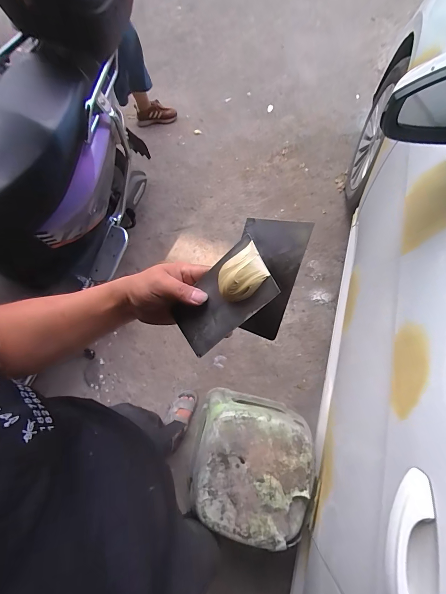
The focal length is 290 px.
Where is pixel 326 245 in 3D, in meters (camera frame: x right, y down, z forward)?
(0.590, -0.296, 1.644)

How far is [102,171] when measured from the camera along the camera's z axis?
1204 mm

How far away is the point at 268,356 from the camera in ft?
4.609

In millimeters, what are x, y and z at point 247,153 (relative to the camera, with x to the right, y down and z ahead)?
(169, -978, 1961)

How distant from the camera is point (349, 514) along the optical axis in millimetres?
665

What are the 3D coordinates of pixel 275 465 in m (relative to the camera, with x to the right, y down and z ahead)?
(0.138, 0.446, 0.760)

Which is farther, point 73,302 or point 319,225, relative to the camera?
point 319,225

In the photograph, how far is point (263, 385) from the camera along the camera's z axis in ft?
4.500

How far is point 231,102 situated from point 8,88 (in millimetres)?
1757

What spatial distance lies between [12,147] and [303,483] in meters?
1.314

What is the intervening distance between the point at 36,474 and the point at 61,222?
40.49 inches

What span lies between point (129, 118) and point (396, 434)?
7.863ft

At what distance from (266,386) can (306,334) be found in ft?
1.076

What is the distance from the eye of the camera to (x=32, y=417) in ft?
0.741

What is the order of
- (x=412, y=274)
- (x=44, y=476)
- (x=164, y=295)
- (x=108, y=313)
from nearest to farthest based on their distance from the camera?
1. (x=44, y=476)
2. (x=164, y=295)
3. (x=108, y=313)
4. (x=412, y=274)

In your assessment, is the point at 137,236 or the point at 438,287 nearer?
the point at 438,287

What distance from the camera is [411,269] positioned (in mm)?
605

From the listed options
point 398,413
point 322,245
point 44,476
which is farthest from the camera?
point 322,245

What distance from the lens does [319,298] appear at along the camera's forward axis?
150.1cm

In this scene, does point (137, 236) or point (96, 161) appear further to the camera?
point (137, 236)

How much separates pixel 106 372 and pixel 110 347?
0.120 m

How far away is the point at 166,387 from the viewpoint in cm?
137.7

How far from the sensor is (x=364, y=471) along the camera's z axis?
2.302 ft
